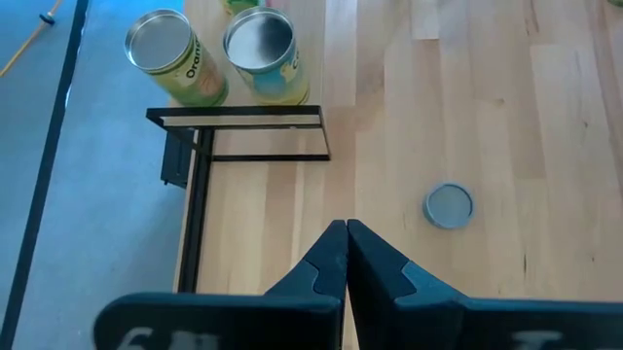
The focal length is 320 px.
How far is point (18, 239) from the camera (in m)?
1.474
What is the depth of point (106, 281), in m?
1.370
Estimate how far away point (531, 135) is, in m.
0.480
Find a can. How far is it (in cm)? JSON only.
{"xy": [165, 50], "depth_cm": 30.4}
